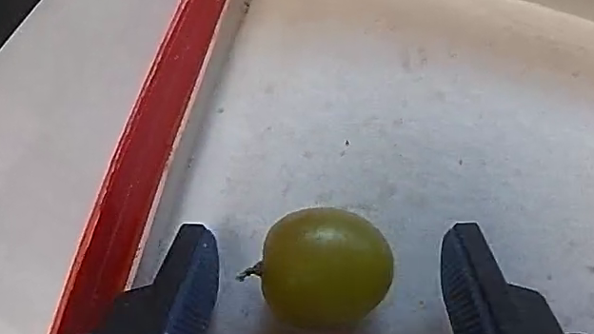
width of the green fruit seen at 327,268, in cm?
It's about 2.7 cm across.
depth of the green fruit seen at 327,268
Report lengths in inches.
About 4.3 in from the camera.
